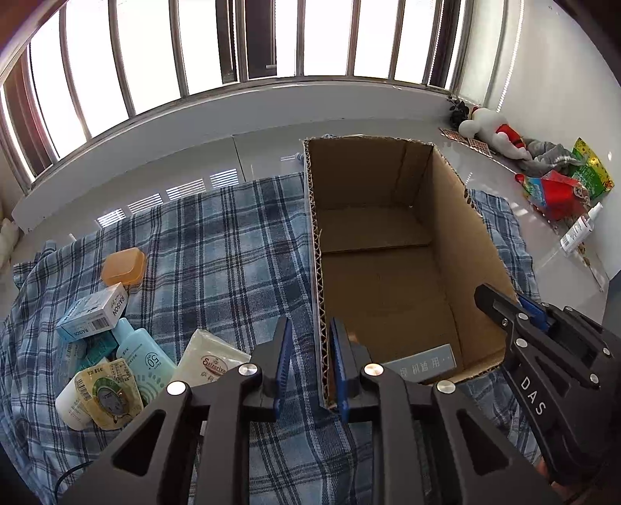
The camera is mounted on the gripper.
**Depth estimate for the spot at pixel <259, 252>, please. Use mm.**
Depth: 241 mm.

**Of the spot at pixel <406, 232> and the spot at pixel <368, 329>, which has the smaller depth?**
Going with the spot at pixel <368, 329>.

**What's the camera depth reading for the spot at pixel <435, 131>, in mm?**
Around 469 mm.

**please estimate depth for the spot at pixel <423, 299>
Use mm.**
It's roughly 202 mm from the lens.

